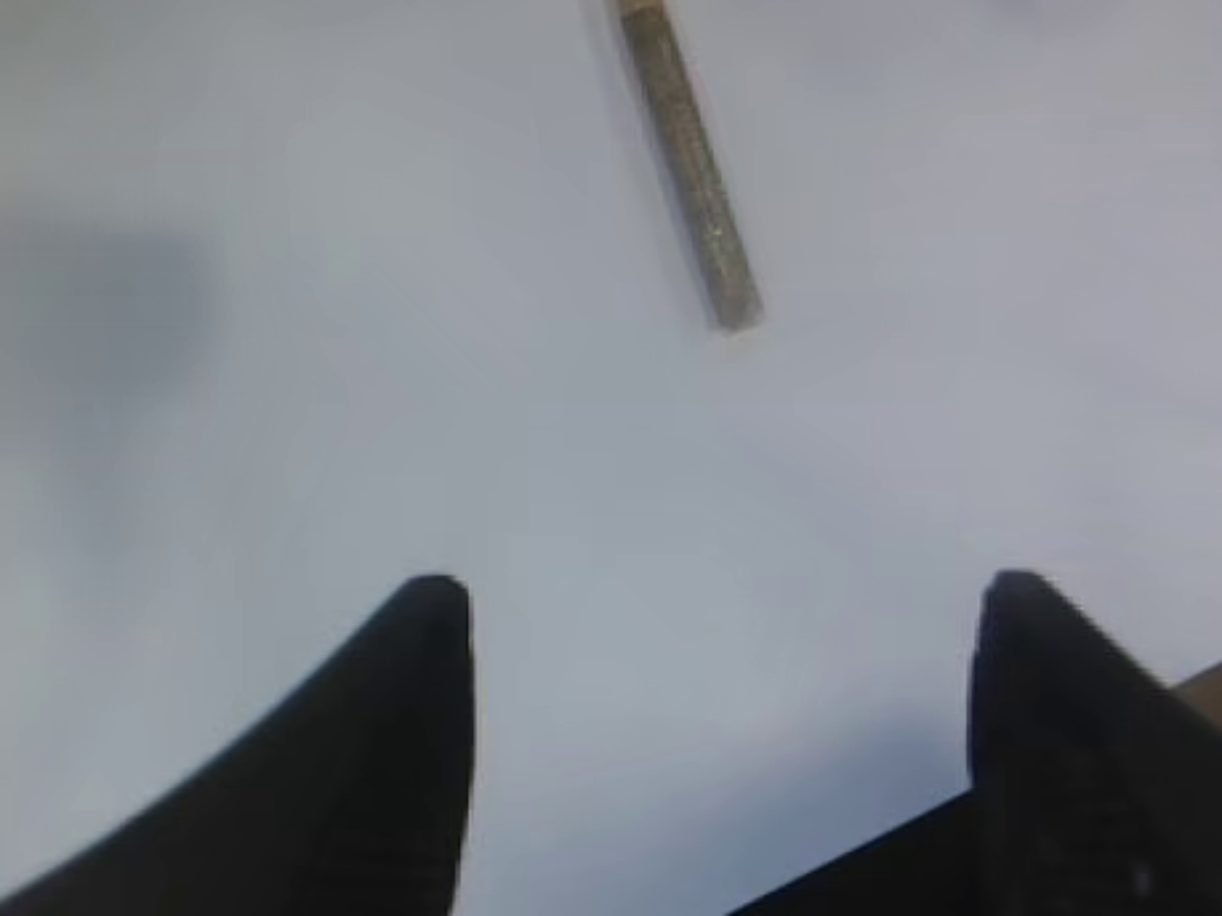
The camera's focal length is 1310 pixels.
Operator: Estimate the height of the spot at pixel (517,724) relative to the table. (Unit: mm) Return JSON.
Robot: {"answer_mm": 0}
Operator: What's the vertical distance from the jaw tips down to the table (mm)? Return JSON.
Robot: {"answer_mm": 253}
